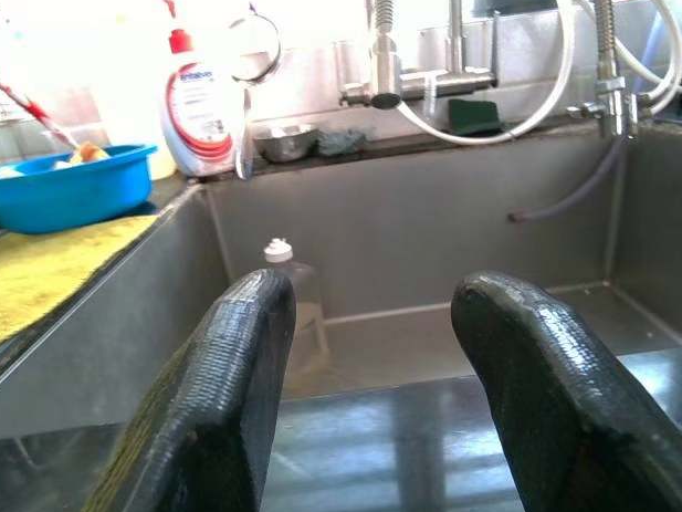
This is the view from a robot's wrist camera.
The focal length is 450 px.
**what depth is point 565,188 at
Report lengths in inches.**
21.5 inches

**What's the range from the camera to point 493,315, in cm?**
8.2 centimeters

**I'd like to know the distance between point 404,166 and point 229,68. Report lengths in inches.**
9.0 inches

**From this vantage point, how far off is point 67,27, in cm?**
49.8 centimeters

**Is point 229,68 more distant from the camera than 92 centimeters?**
no

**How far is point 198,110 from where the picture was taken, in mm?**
499 millimeters

